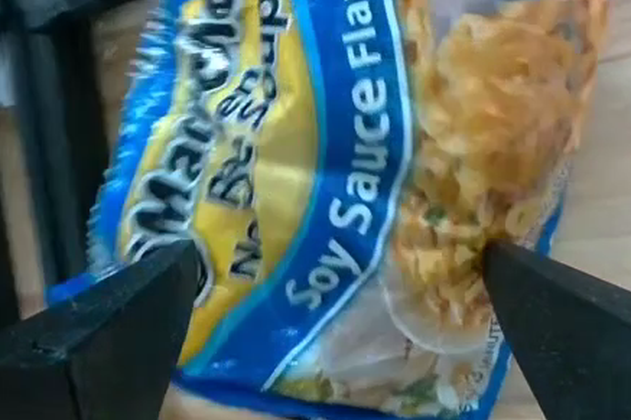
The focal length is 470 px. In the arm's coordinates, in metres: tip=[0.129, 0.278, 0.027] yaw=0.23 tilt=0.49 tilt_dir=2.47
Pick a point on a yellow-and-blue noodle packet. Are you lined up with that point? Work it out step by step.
Yellow-and-blue noodle packet: pixel (370, 132)
Going straight down, the gripper lands at: (344, 260)
Gap right in the image ≈ 0.008 m
Gap up in the image ≈ 0.029 m
Image right, in the arm's axes = (cos(yaw), sin(yaw)) = (cos(0.23), sin(0.23)) = (0.974, 0.228)
Image up, in the arm's axes = (-sin(yaw), cos(yaw)) = (-0.228, 0.974)
Move = gap right × image right + gap up × image up = 0.008 × (0.974, 0.228) + 0.029 × (-0.228, 0.974) = (0.001, 0.030) m
Goal = tip + move = (0.129, 0.278) + (0.001, 0.030) = (0.130, 0.308) m
Distance to move = √(0.001² + 0.030²) = 0.030 m
Lined up (within 0.02 m)? 0.030 ≥ 0.02, so no
